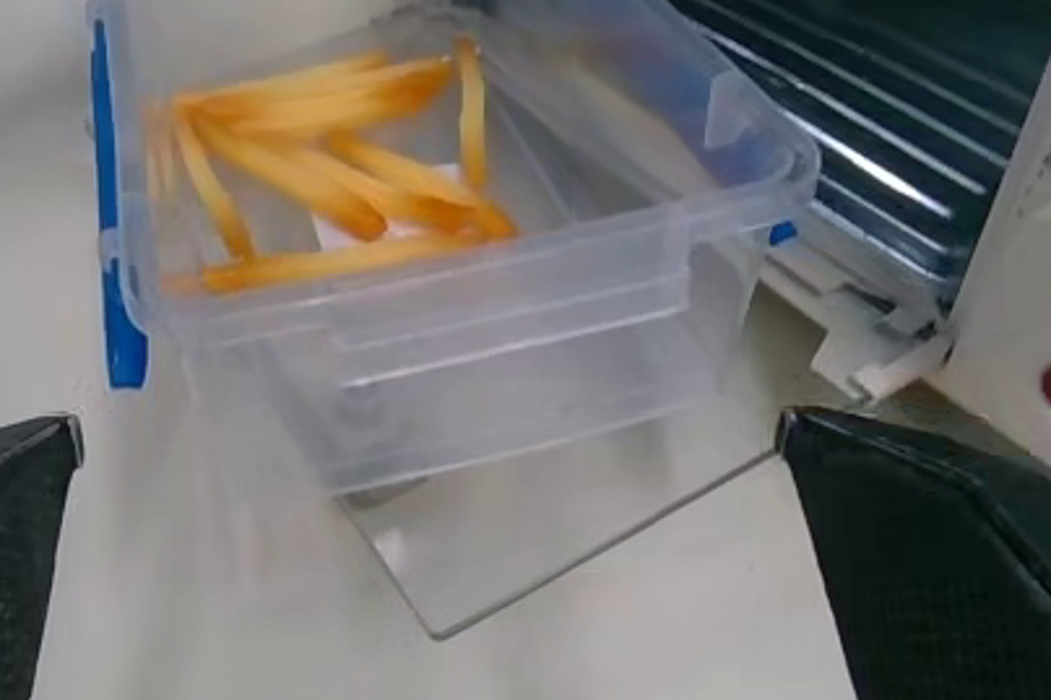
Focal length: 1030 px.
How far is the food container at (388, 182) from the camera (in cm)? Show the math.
Actual size ~ 14.1 cm
Endpoints: (122, 230), (778, 112)
Apparent size = sqrt((778 - 122)**2 + (230 - 112)**2) = 667 px
Distance = focal length * actual size / apparent size = 1030 * 14.1 / 667 = 21.8 cm
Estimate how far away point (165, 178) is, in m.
0.258
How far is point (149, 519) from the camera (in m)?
0.280
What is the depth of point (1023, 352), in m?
0.235
